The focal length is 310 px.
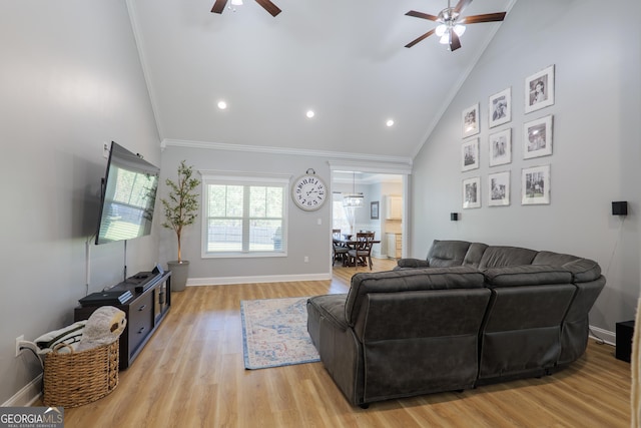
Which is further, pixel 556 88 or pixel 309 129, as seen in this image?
pixel 309 129

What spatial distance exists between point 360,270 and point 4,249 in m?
6.27

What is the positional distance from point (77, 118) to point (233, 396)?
2605 mm

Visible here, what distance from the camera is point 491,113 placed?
4.62m

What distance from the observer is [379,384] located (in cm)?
200

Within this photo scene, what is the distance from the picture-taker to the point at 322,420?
6.34ft

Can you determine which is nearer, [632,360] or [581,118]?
[632,360]

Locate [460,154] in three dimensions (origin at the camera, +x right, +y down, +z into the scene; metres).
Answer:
(2.39, -1.01, 5.29)

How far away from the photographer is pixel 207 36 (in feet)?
13.4

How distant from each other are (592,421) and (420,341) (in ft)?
3.80

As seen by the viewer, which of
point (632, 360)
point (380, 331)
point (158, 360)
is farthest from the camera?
point (158, 360)

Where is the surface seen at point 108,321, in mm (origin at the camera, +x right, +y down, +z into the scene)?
(-1491, 754, 2172)

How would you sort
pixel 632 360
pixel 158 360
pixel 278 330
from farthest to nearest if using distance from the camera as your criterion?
pixel 278 330
pixel 158 360
pixel 632 360

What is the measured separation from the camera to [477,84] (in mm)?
4941

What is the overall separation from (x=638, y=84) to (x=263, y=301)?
485cm

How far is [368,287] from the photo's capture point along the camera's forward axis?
74.4 inches

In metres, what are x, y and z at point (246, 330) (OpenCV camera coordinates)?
(-0.80, 1.27, 3.37)

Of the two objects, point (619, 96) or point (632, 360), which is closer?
point (632, 360)

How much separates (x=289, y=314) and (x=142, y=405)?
2.03m

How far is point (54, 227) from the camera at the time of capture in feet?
7.70

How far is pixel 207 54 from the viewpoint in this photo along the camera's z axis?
430 cm

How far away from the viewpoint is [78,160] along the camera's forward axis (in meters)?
2.67

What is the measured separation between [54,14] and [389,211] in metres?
8.38
